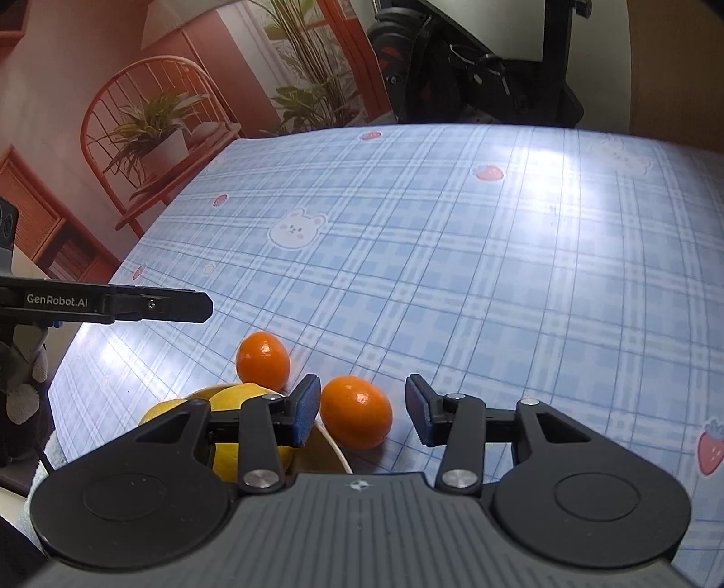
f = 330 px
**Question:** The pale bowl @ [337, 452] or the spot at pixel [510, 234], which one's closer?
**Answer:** The pale bowl @ [337, 452]

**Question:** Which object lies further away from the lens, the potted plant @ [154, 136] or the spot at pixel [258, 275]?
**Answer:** The potted plant @ [154, 136]

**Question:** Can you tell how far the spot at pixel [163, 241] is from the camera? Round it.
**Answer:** 42 centimeters

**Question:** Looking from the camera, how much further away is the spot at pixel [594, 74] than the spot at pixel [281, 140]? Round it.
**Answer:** 18 centimeters

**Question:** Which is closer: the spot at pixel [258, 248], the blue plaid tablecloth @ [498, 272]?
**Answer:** The blue plaid tablecloth @ [498, 272]

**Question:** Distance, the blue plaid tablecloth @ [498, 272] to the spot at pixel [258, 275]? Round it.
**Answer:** 19 centimeters

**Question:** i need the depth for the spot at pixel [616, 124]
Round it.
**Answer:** 73 centimeters

